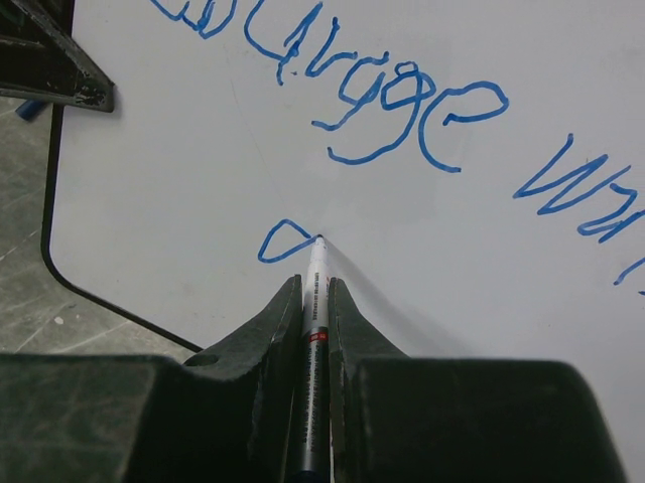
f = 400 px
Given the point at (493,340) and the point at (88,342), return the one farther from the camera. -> the point at (88,342)
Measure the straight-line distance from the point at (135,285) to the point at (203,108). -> roughly 11.9 cm
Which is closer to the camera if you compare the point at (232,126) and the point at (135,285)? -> the point at (232,126)
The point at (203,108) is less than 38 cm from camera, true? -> yes
